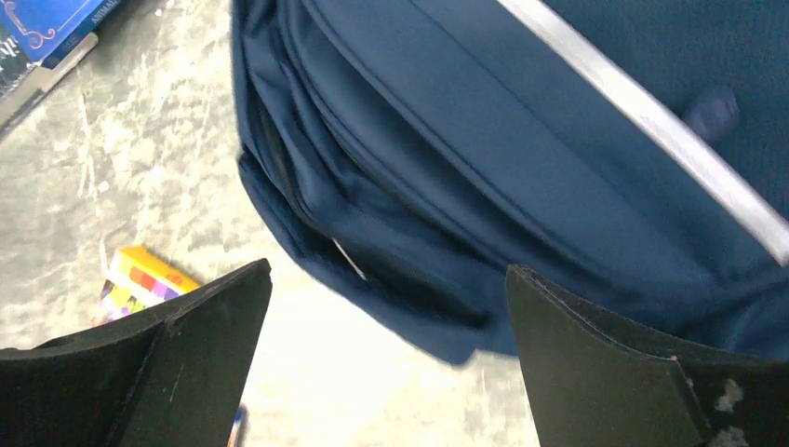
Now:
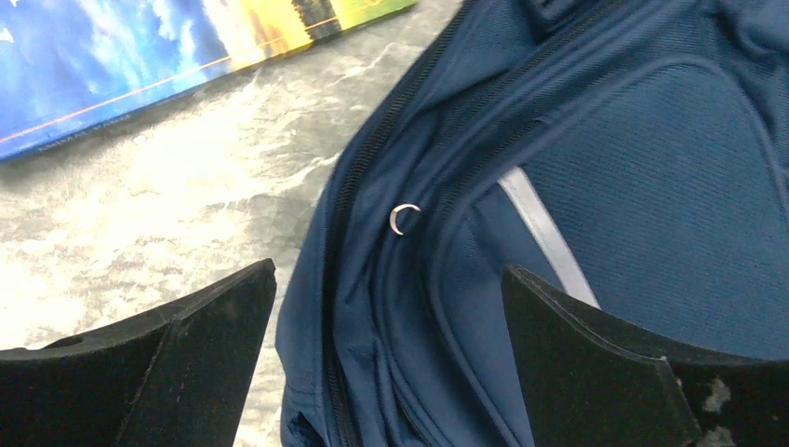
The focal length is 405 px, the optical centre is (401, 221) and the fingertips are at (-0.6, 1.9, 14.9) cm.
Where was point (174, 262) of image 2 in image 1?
[195, 96]
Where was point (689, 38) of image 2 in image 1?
out of view
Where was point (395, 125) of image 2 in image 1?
out of view
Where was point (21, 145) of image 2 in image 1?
[81, 18]
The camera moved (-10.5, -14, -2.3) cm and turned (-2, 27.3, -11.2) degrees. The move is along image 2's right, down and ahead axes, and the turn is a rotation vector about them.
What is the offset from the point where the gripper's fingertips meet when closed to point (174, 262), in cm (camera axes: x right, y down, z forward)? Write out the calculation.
Match in image 1: (195, 96)
Lens distortion: small
Without the rotation = (195, 96) rotated by (2, -27.3, 11.2) degrees = (-112, -70)
Parallax in y = -70 − 262 = -332 px
Pixels from centre = -70 − 221 = -291 px
Depth = (focal length × move down − pixels from centre × move ahead) ÷ parallax = (405 × (-14) − (-291) × (-2.3)) ÷ (-332) = (-5670 − 669.3) ÷ (-332) = -6339.3 ÷ (-332) = 19.1 cm
Right of the camera = (x − centre x) × depth ÷ focal length = (174 − 401) × 19.1 ÷ 405 = -10.7 cm
Down from the camera = (y − centre y) × depth ÷ focal length = (262 − 221) × 19.1 ÷ 405 = 1.9 cm
From the fingertips = (right, down, depth) − fingertips = (-10.7, 1.9, 19.1) − (-0.6, 1.9, 14.9) = (-10.1, 0.0, 4.2) cm
Between the fingers? no
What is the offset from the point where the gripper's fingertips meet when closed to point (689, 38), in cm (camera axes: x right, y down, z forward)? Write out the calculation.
Match in image 1: out of view, so can't triangulate
Depth ≈ 15.3 cm
Right of the camera = (x − centre x) × depth ÷ focal length = (689 − 401) × 15.3 ÷ 405 = 10.9 cm
Down from the camera = (y − centre y) × depth ÷ focal length = (38 − 221) × 15.3 ÷ 405 = -6.9 cm
From the fingertips = (right, down, depth) − fingertips = (10.9, -6.9, 15.3) − (-0.6, 1.9, 14.9) = (11.5, -8.8, 0.4) cm
Between the fingers? no
